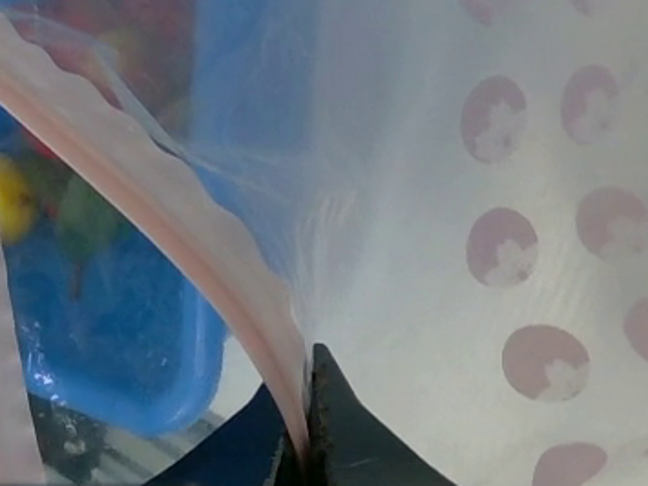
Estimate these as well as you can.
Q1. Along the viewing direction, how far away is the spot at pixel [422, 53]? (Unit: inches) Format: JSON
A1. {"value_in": 12.3}

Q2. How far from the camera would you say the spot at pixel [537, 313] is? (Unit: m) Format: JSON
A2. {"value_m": 0.297}

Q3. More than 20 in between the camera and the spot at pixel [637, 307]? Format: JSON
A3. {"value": false}

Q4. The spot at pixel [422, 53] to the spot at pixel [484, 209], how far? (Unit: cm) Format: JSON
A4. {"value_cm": 7.2}

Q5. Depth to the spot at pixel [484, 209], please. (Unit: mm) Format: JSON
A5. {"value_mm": 306}

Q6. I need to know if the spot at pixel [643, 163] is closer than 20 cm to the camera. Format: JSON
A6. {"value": false}

